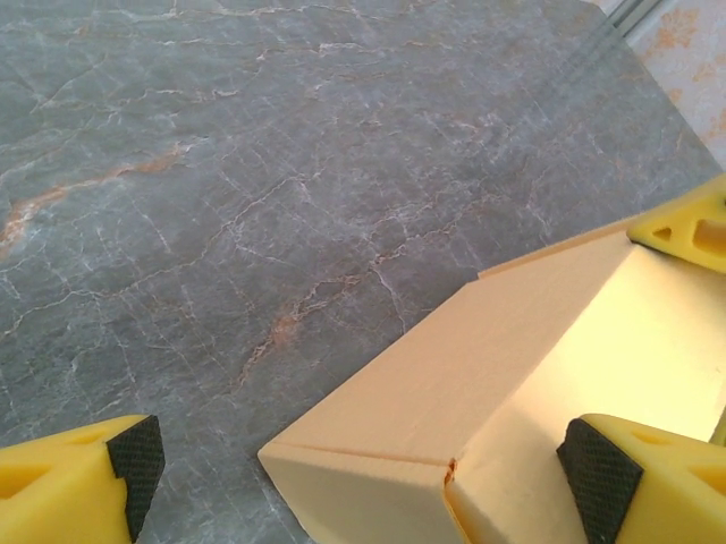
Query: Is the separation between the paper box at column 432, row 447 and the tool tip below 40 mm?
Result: Yes
